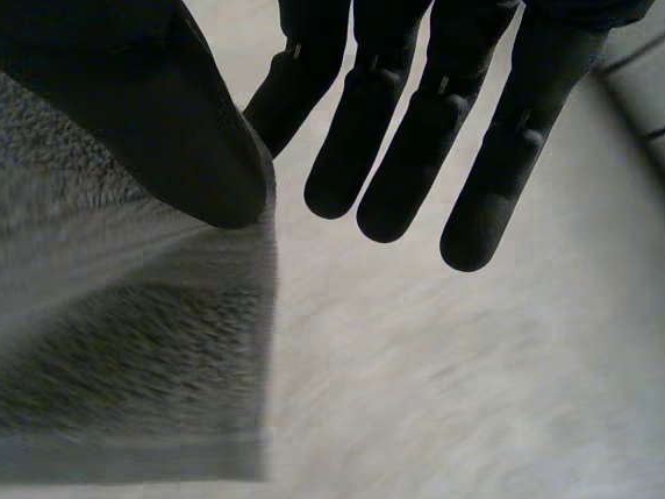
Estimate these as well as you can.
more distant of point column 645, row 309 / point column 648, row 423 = point column 645, row 309
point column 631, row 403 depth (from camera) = 83.5 cm
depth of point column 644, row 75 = 113.4 cm
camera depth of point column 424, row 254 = 73.6 cm
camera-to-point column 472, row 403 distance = 67.4 cm
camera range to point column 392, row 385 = 62.3 cm
